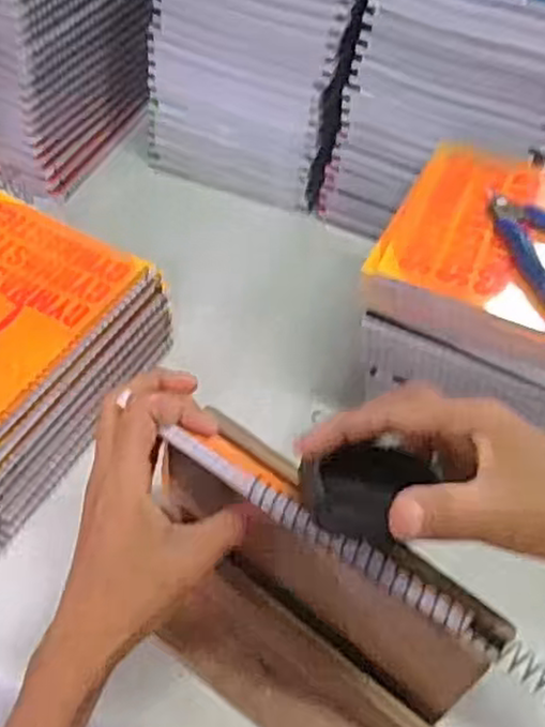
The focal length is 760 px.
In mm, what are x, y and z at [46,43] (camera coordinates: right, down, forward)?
(-176, -248, 597)

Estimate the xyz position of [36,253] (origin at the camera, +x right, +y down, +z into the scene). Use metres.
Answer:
(-0.165, -0.077, 0.534)

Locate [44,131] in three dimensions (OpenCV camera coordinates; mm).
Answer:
(-191, -194, 641)

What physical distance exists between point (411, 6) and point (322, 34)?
0.213 feet

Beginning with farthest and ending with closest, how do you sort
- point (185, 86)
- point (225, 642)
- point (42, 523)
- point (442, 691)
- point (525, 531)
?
point (185, 86) → point (42, 523) → point (225, 642) → point (442, 691) → point (525, 531)

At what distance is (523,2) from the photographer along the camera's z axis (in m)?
0.512

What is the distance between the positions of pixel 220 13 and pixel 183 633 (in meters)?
0.448

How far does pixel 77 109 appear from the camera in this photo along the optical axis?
2.185 ft

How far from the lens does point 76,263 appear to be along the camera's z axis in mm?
530

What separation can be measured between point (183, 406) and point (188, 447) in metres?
0.022

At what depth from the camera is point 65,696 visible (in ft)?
1.132

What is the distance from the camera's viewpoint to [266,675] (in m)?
0.437

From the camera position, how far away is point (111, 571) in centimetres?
36.1

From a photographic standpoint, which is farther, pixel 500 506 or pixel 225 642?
pixel 225 642

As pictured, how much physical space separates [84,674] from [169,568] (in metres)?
0.061

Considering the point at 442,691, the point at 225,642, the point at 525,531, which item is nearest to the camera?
the point at 525,531

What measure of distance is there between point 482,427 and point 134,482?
0.546 feet

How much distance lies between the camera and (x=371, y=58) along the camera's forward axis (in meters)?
0.568

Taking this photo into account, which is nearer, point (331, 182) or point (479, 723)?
point (479, 723)

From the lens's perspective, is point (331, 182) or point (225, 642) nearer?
point (225, 642)

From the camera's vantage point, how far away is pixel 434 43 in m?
0.549

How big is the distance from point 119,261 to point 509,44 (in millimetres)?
307

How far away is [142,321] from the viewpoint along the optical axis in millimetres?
539
